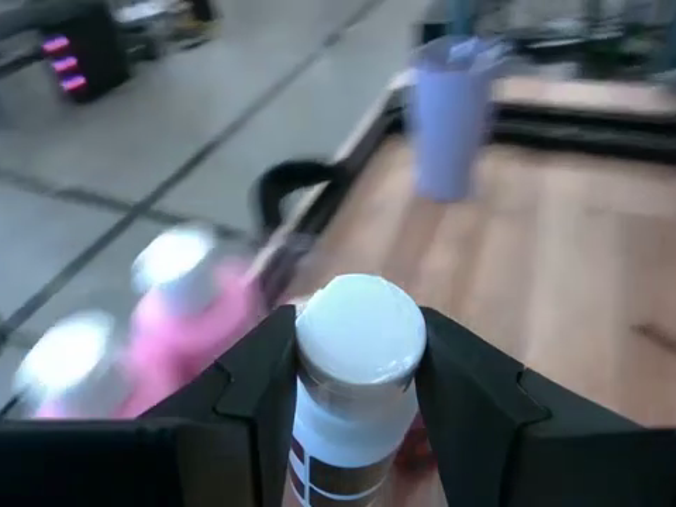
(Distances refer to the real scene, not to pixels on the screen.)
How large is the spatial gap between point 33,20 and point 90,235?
5.652 ft

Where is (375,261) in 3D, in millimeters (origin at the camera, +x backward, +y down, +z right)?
(-398, 7, 32)

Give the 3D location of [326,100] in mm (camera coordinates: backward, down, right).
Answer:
(-2643, -883, -71)

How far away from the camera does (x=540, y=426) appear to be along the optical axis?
5.9 cm

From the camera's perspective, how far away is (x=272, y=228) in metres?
0.439

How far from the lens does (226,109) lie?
105.79 inches

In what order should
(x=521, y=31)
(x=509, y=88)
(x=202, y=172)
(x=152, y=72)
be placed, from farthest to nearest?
1. (x=152, y=72)
2. (x=521, y=31)
3. (x=202, y=172)
4. (x=509, y=88)

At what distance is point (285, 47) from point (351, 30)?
550 millimetres

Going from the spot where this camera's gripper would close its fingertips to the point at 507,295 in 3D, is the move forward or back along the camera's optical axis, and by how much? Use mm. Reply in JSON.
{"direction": "forward", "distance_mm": 250}

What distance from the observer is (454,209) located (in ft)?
1.454

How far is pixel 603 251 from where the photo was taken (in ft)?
1.268

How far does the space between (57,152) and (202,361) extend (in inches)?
110.34

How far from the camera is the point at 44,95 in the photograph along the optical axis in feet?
10.138

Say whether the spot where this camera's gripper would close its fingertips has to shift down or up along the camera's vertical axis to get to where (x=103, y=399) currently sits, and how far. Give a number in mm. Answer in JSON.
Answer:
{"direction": "down", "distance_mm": 26}

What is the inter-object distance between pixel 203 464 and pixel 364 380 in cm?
4.8

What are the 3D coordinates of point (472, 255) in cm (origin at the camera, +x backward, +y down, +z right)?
(-39.6, 0.2, 11.5)

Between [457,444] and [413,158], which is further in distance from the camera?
[413,158]

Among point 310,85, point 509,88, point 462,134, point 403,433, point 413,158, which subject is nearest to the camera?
point 403,433

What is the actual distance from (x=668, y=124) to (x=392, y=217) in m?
0.315

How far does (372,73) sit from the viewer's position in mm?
2874

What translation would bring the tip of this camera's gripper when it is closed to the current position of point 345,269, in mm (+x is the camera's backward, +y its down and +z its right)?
(-284, -6, 1)

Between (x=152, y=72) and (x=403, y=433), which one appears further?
(x=152, y=72)

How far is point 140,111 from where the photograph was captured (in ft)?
9.098

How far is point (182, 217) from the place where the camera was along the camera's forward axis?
1911 mm

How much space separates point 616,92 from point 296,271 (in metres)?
0.478

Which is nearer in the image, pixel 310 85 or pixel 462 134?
pixel 462 134

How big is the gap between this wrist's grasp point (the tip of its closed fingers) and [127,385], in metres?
0.088
